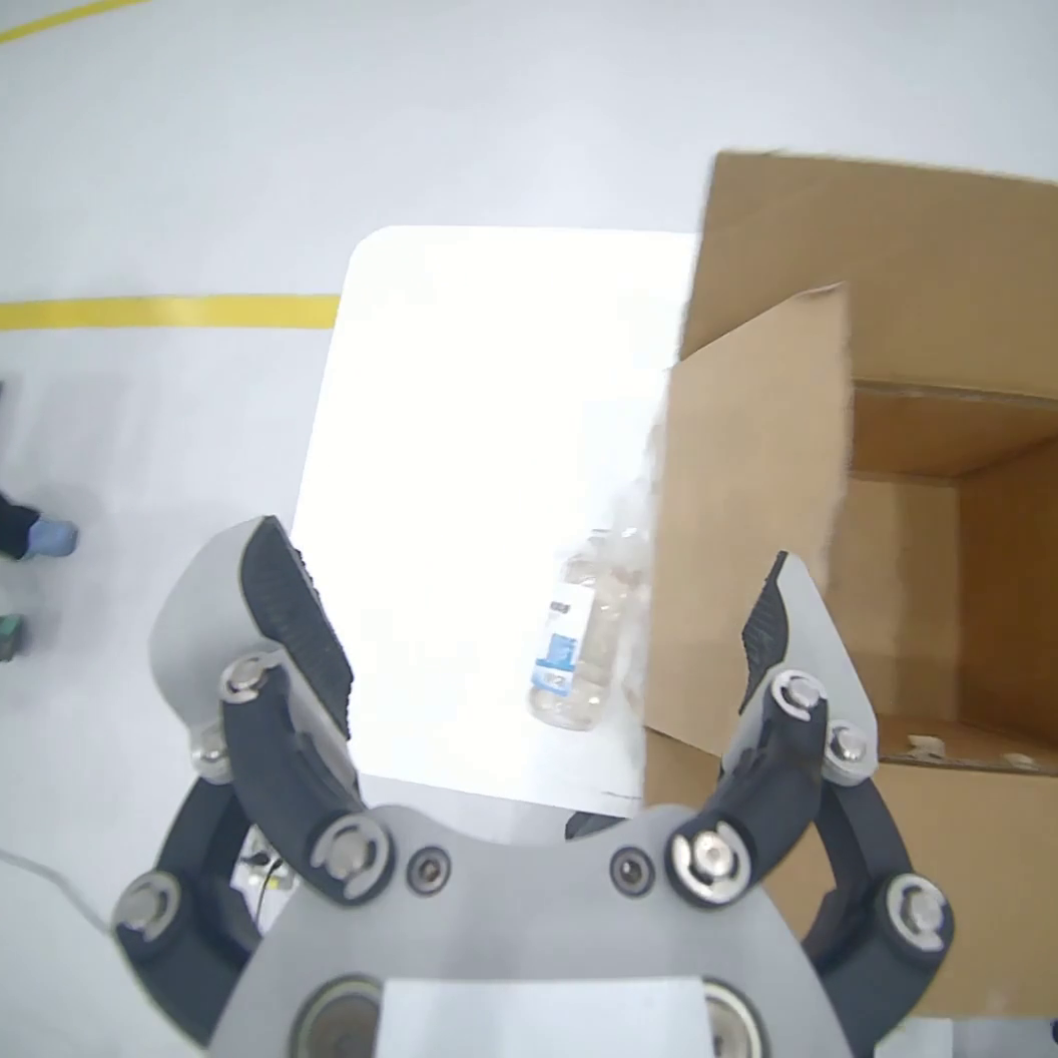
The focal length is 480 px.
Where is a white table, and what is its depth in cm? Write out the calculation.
Location: (434, 401)
Opposite edges: (453, 790), (509, 228)
Apparent size = sqrt((509 - 453)^2 + (790 - 228)^2) = 565 px
Actual size ≈ 59.1 cm
Distance = focal length * actual size / apparent size = 480 * 59.1 / 565 = 50.2 cm
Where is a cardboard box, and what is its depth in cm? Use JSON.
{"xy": [1016, 560], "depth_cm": 34.9}
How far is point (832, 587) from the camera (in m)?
0.434
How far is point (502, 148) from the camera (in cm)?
128.5
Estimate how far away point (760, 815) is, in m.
0.066
